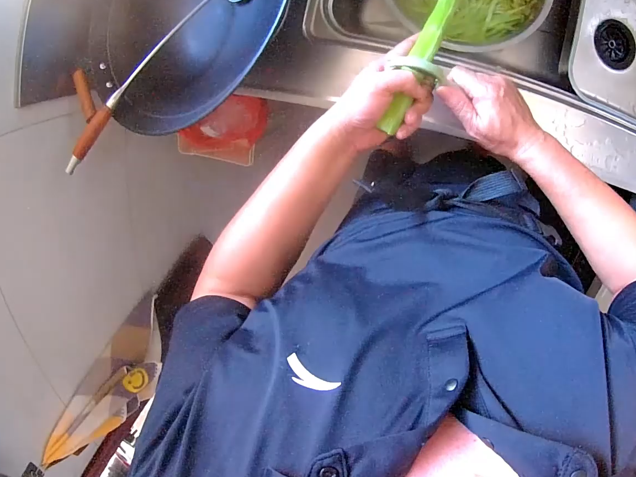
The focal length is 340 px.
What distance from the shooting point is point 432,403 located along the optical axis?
17.7cm

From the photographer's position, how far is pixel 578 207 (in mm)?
284

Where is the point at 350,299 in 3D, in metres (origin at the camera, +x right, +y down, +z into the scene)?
(0.023, 0.045, 0.247)

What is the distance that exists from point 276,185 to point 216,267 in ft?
0.363

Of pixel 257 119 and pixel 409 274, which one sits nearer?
pixel 409 274

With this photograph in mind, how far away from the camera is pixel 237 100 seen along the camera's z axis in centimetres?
63.1

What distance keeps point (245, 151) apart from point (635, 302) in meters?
0.753

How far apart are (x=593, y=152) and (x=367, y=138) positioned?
393 millimetres

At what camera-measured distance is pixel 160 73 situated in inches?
17.12

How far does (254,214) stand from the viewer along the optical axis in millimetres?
352

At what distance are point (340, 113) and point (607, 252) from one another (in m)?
0.325

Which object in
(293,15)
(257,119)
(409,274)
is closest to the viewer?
(409,274)

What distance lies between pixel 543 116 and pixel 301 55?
0.396m

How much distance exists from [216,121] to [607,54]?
82.2 cm

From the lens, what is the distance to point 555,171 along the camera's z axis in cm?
29.5

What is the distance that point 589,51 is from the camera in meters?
0.427

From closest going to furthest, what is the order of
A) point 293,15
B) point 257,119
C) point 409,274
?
point 409,274, point 293,15, point 257,119

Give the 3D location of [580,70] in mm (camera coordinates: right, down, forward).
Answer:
(501, -329, 456)

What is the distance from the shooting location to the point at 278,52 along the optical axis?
0.481 metres

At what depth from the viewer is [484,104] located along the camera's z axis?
30.5cm

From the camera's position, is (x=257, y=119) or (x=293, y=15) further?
(x=257, y=119)

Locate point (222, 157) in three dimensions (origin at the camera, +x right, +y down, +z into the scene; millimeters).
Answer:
(-229, -182, 758)
